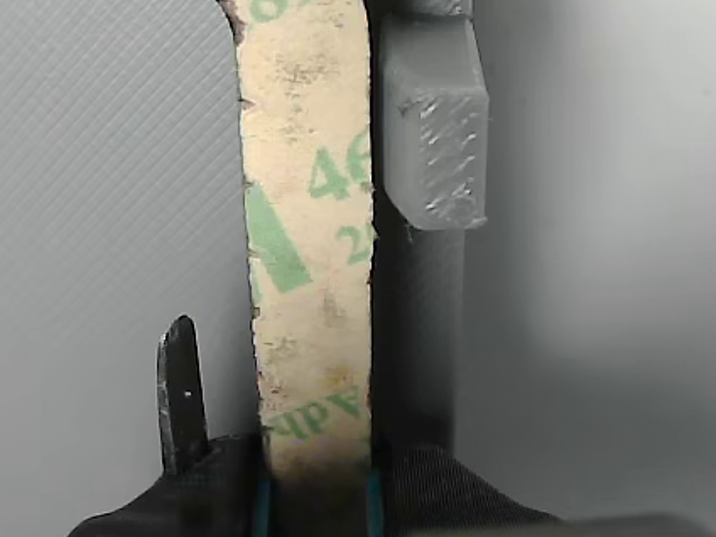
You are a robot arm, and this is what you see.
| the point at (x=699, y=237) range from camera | 0.18 m. |
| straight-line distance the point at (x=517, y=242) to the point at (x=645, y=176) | 0.02 m. |
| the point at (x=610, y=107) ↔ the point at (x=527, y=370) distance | 0.05 m. |
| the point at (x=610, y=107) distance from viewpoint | 0.17 m. |
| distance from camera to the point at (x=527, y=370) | 0.19 m. |
